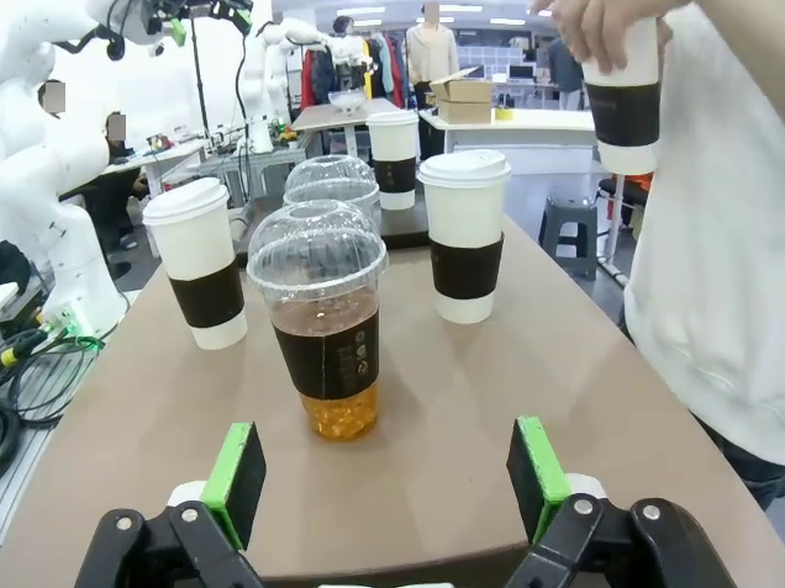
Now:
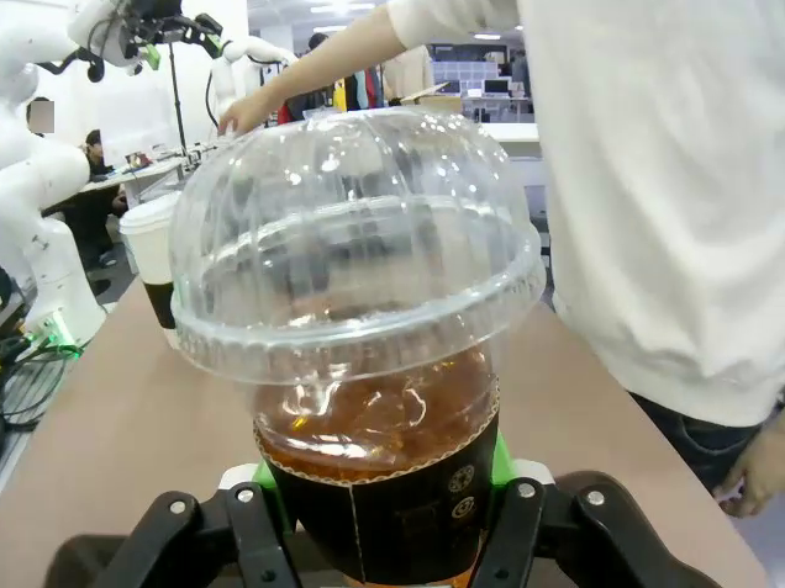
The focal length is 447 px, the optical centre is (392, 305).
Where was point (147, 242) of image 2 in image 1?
[172, 232]
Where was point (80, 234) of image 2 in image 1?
[100, 217]
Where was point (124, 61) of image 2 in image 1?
[146, 37]
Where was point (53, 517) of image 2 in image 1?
[73, 538]
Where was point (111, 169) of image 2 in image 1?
[132, 151]
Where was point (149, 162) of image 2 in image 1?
[171, 144]
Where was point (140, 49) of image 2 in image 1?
[164, 24]
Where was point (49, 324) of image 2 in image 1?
[67, 315]
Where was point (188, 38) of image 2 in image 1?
[215, 14]
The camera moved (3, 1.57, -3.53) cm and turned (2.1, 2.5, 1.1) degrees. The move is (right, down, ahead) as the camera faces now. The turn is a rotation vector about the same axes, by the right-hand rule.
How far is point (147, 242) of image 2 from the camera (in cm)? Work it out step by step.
Match in image 1: (172, 232)
Lens distortion: too large to triangulate
Estimated depth ≈ 40.1 cm
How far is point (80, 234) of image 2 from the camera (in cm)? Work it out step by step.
Match in image 1: (100, 217)
Lens distortion: too large to triangulate
Estimated depth ≈ 271.6 cm
